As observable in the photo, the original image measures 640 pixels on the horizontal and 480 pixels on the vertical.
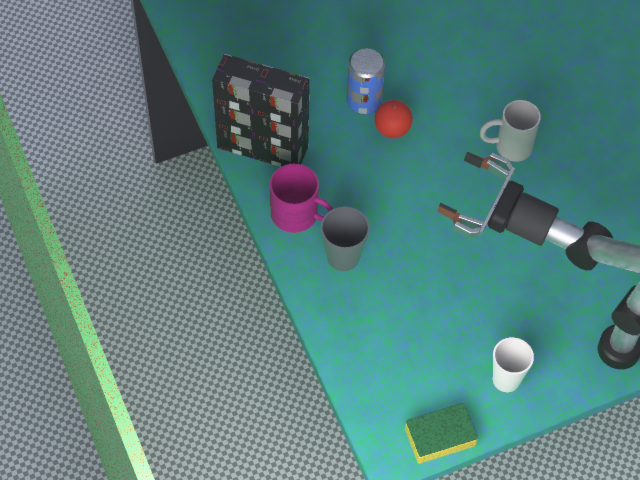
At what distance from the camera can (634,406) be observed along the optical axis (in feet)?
10.723

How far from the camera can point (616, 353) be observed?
2582 mm

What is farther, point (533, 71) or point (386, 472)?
point (533, 71)

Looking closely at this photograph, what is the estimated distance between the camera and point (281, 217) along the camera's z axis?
8.839ft

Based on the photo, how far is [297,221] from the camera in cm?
269.5

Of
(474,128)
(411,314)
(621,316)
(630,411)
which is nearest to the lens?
(621,316)

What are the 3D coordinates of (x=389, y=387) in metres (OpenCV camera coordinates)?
(0.117, 0.247, 2.582)

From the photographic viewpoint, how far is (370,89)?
109.68 inches

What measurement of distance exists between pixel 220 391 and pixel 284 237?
2.144 feet

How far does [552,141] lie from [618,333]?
0.451m

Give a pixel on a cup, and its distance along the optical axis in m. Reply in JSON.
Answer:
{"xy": [344, 237], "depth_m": 2.703}

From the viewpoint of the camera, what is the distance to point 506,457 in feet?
10.518

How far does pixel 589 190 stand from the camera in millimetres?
2782

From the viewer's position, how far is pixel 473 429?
2.508m

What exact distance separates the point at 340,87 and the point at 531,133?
38.1 cm

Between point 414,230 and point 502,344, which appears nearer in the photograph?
point 502,344

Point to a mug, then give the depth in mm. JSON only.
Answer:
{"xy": [295, 198], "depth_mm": 2759}

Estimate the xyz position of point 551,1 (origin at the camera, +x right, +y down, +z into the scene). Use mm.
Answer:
(451, -464, 2997)

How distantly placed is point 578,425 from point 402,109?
2.858ft
